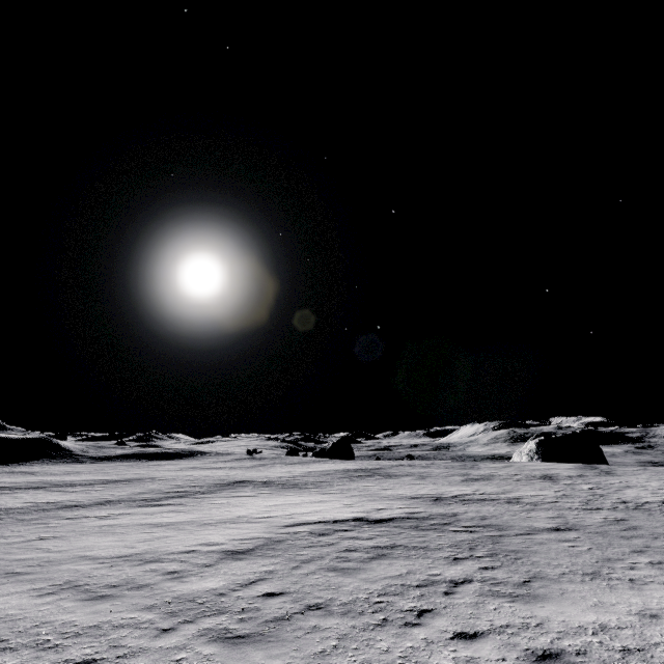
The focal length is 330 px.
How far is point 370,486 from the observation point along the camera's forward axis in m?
30.6

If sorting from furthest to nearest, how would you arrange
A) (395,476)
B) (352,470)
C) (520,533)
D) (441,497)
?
(352,470), (395,476), (441,497), (520,533)

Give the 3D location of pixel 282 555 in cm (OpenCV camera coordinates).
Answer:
(-155, 701, 1041)

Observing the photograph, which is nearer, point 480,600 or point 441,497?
point 480,600

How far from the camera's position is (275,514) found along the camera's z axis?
58.6ft

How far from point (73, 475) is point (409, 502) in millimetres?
45773

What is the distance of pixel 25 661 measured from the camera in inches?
199

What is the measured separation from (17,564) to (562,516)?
21805 millimetres

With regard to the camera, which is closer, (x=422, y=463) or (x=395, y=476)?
(x=395, y=476)

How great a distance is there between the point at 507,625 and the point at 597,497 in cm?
2216

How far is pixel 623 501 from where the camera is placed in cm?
2020

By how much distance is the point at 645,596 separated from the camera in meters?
7.25

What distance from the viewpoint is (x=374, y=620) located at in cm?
623

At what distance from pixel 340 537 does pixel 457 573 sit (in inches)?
197

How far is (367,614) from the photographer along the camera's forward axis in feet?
21.3

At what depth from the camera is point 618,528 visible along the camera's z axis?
13.6 metres

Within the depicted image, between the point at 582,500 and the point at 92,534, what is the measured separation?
26802mm

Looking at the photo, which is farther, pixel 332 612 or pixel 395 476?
pixel 395 476

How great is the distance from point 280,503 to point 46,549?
1235cm

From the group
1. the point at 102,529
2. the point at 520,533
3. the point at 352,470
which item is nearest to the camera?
the point at 520,533

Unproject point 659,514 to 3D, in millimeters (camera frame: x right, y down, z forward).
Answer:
(16191, 9006, 16422)

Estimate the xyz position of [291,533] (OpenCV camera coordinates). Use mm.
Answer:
(-1645, 8101, 13328)

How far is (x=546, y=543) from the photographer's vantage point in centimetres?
1159
